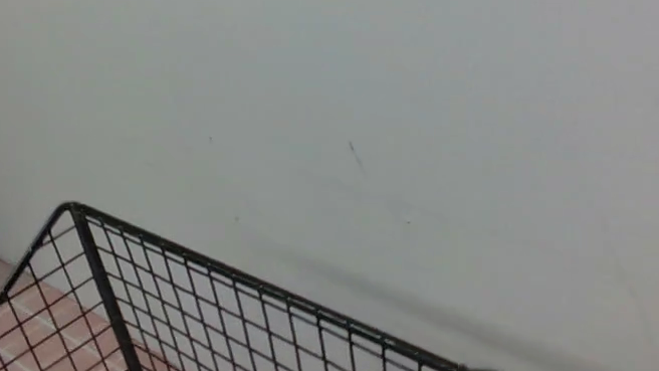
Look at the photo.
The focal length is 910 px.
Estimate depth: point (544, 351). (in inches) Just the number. 14.2
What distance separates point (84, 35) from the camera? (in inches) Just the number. 20.0
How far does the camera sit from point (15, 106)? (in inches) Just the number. 24.1
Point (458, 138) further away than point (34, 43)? No
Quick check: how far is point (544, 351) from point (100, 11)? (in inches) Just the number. 11.4
